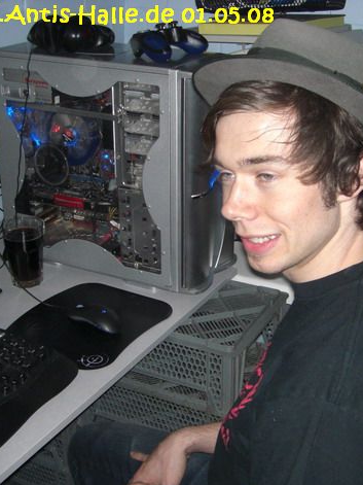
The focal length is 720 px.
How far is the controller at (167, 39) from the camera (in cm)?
144.1
